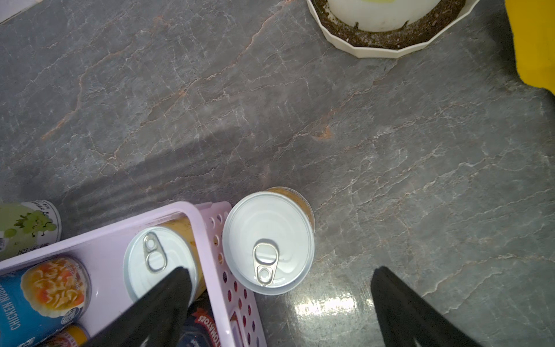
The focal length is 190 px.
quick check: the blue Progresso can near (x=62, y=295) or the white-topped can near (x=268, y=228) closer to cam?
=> The closer one is the white-topped can.
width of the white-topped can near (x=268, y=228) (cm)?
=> It's about 7.3 cm across.
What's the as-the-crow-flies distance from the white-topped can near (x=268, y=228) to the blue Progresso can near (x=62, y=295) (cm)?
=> Close to 27.4 cm.
